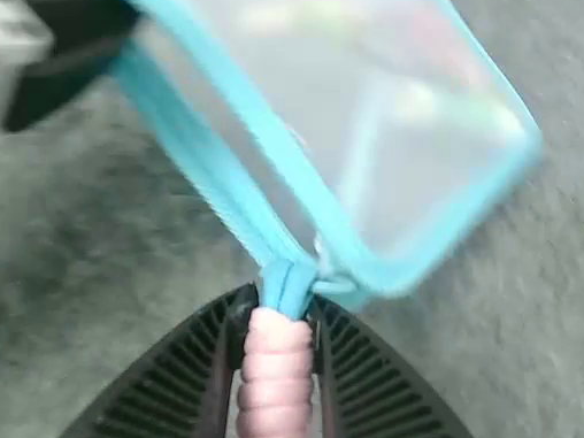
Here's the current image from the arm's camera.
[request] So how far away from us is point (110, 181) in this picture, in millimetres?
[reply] Close to 243 millimetres.
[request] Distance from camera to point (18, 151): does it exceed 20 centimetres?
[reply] Yep
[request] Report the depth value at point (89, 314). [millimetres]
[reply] It's about 224 millimetres away.
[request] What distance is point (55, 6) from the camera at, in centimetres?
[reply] About 13.1 centimetres from the camera.
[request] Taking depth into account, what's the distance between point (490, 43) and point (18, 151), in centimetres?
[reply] Just about 27.4 centimetres.
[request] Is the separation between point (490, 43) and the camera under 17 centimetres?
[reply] Nope
